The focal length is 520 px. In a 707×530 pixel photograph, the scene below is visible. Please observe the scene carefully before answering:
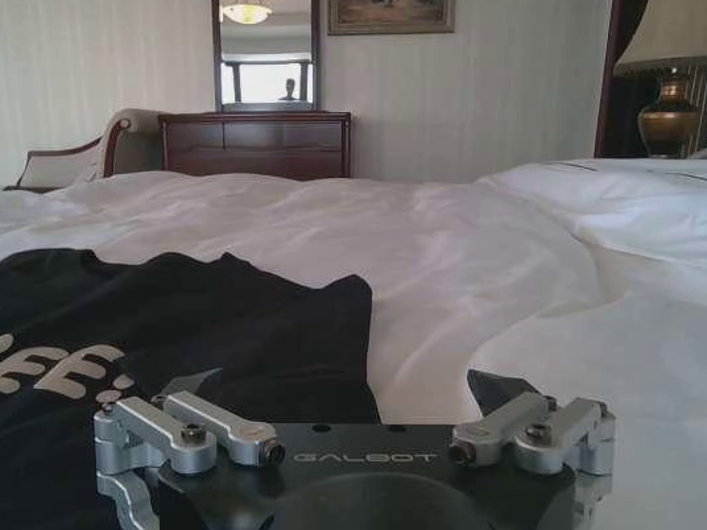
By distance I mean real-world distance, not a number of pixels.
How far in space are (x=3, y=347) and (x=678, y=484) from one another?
391 mm

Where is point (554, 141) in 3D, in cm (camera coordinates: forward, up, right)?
(338.9, 79.4, 129.0)

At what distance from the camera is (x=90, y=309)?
386 mm

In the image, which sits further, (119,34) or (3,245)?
(119,34)

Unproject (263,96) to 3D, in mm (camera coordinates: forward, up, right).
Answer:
(3380, 1113, -599)

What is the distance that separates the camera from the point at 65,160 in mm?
3383

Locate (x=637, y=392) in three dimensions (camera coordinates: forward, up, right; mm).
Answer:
(300, -72, 160)

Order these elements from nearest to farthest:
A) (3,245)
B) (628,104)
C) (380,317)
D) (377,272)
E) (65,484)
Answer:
(65,484)
(380,317)
(377,272)
(3,245)
(628,104)

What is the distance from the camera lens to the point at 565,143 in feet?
11.107

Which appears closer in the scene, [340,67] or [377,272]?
[377,272]

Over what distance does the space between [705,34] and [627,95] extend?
1.304 m

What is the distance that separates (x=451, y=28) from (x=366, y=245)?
3.056 meters

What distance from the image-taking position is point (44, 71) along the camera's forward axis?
11.229ft

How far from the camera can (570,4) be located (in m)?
3.188

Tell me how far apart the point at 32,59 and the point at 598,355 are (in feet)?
13.625

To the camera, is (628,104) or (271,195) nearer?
(271,195)

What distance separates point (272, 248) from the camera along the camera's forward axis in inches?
23.78

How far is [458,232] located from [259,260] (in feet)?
0.956

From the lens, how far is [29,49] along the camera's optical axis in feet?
11.121

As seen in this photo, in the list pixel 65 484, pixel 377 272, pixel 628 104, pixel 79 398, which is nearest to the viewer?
pixel 65 484

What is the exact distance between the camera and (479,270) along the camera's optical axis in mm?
549

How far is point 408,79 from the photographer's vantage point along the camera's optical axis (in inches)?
131.70

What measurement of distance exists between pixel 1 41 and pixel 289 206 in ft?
11.944
